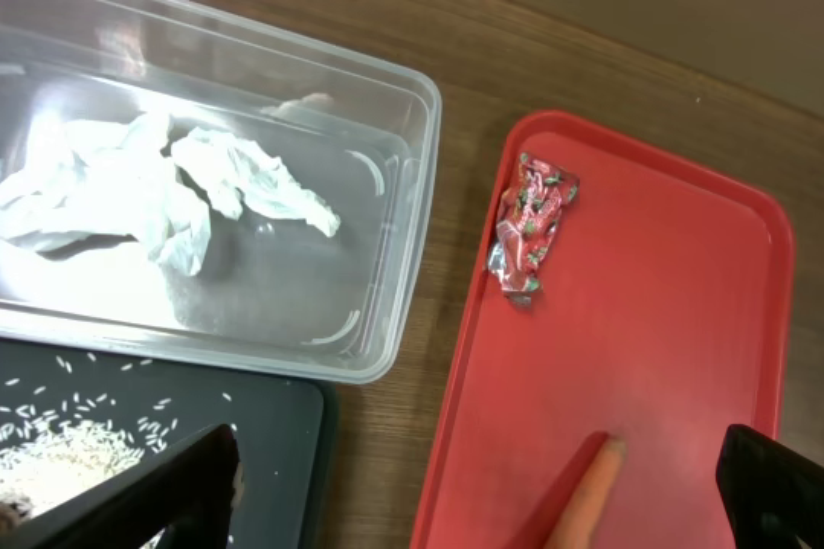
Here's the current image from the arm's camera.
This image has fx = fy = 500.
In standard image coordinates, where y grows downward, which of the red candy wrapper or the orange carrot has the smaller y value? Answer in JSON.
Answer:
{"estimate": "the red candy wrapper"}
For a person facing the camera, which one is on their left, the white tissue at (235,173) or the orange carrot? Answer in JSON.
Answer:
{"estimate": "the orange carrot"}
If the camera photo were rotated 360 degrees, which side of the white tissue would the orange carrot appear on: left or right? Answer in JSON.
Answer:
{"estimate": "right"}
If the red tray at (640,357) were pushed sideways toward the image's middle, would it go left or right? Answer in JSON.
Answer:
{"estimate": "left"}
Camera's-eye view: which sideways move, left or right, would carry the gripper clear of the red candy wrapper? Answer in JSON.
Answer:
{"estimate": "left"}
